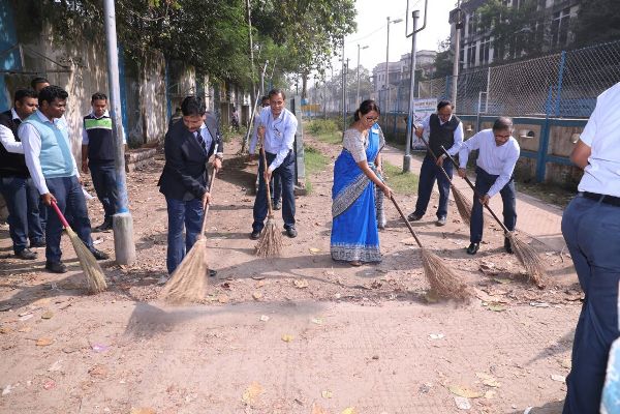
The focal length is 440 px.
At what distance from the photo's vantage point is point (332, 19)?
9.34 metres

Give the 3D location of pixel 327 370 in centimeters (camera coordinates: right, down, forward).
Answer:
(11, 108, 294)

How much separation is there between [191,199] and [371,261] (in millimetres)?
2024

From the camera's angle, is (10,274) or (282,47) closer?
(10,274)

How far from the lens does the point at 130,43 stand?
9914 mm

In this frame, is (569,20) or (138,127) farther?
(569,20)

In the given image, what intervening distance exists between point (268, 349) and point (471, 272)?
2.49 metres

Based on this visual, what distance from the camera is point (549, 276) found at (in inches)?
173

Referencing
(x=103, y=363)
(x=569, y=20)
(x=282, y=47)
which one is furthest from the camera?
(x=569, y=20)

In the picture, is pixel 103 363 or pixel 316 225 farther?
pixel 316 225

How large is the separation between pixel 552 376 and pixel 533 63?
30.4 feet

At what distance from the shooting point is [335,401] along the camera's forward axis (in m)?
2.64

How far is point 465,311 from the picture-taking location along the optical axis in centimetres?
373

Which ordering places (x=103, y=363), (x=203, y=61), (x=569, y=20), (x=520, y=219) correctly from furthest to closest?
(x=569, y=20), (x=203, y=61), (x=520, y=219), (x=103, y=363)

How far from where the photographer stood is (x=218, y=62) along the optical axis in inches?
587

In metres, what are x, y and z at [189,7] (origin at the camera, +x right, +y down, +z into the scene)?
(-3.22, -5.32, 11.84)

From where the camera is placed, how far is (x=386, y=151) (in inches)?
667

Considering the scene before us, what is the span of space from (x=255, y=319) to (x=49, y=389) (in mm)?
1462

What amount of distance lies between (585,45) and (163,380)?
93.5 feet

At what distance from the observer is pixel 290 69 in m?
25.7

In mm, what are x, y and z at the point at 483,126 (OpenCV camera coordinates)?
(4725, -2186, 12086)

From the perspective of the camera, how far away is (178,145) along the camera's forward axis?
12.4 ft

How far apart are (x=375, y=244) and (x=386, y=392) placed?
216cm
